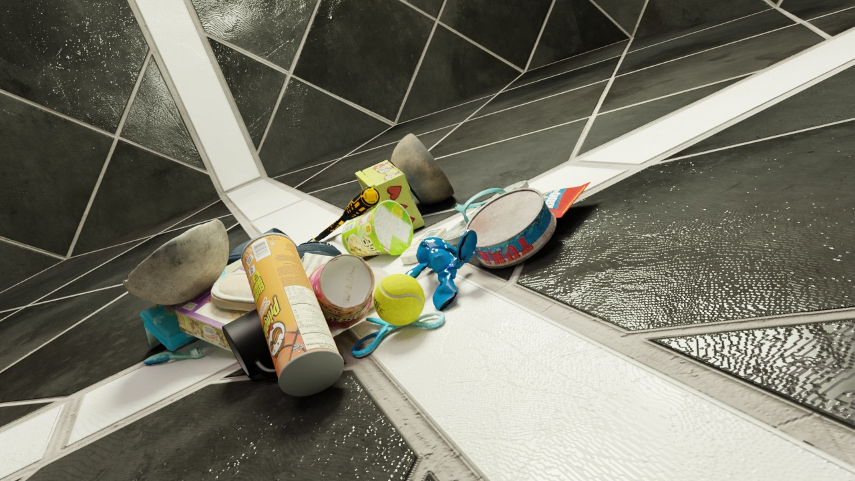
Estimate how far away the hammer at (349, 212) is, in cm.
123.7
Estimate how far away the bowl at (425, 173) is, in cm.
132.0
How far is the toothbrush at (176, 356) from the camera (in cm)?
98.1
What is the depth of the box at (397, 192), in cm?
127.7
